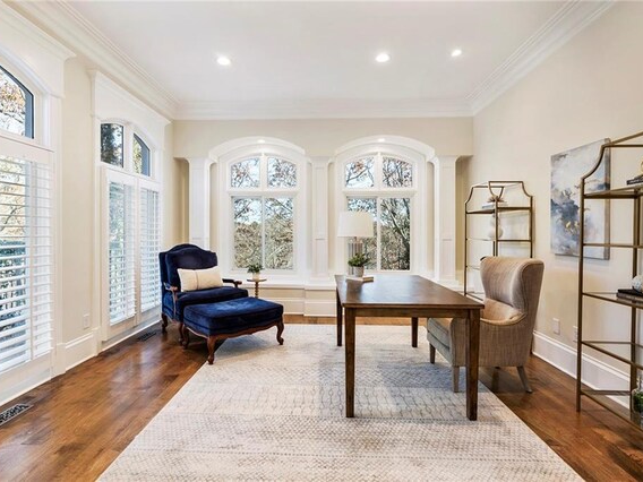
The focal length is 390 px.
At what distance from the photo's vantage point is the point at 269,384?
3.06 metres

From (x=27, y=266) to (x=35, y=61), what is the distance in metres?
1.57

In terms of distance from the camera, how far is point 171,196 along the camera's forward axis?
17.5 ft

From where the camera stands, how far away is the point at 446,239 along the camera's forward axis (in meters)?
5.38

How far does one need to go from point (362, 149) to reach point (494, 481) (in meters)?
4.57

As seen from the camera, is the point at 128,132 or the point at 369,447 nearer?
the point at 369,447

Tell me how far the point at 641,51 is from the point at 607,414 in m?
2.45

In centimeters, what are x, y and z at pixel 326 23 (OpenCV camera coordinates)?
(4, -187, 332)

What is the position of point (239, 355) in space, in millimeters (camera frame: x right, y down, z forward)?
(-788, 1102, 3685)

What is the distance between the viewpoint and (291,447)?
2.23 meters

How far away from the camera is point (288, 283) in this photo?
5.51m

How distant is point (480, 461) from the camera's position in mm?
2150

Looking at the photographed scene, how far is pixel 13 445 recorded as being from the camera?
7.23ft

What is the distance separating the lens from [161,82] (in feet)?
14.8

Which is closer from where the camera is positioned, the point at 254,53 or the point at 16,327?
the point at 16,327

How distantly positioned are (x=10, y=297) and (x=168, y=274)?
5.46 ft

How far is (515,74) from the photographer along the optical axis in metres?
4.11

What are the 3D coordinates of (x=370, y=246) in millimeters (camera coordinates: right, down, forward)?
(741, 77, 5864)

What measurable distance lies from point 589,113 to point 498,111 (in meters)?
1.50

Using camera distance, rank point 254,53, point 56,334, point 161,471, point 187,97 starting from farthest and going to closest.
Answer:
point 187,97, point 254,53, point 56,334, point 161,471

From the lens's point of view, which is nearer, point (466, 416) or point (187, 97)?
point (466, 416)

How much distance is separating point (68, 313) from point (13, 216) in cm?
100

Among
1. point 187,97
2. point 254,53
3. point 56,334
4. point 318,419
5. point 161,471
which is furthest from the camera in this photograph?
point 187,97
